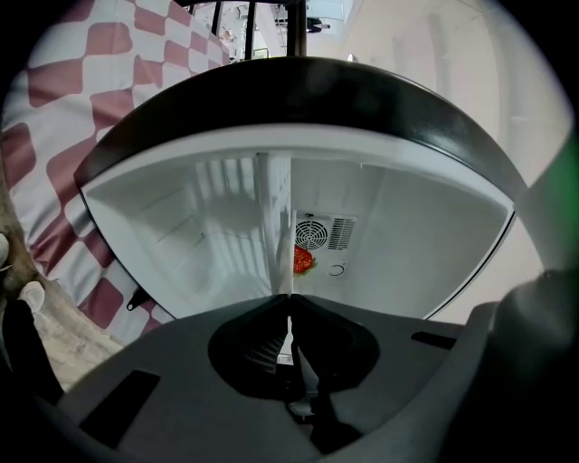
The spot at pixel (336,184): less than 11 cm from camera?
No
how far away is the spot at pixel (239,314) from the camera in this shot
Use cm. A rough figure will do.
7 cm
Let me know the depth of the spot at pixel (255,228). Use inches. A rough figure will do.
12 in
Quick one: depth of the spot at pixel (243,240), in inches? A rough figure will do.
13 in
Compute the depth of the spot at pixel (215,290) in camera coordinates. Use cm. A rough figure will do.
34 cm
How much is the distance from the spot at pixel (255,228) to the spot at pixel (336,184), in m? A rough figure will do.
0.20 m
